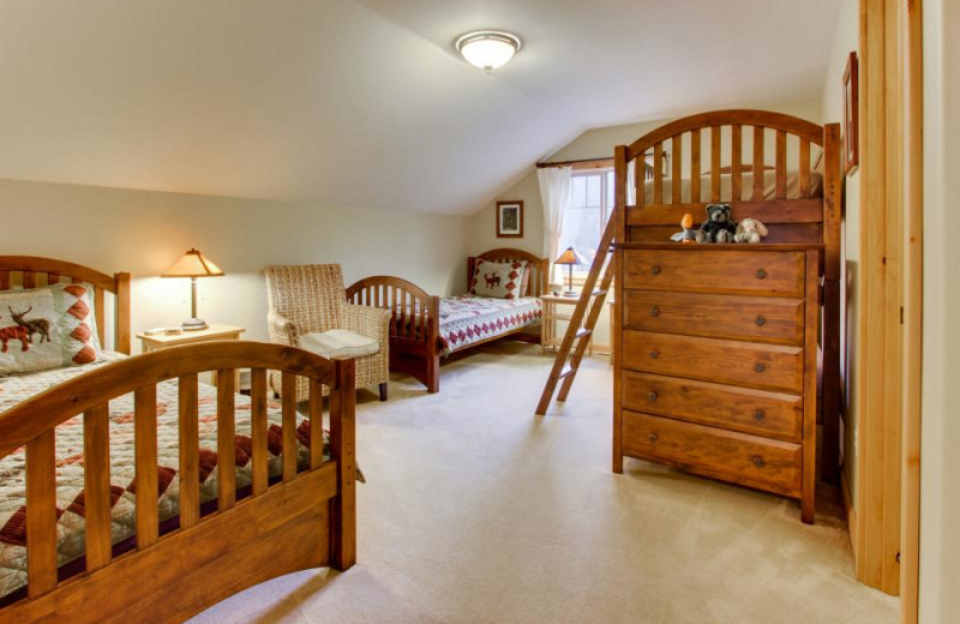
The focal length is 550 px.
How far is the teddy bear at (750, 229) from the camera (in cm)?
232.6
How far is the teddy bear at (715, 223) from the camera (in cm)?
240.0
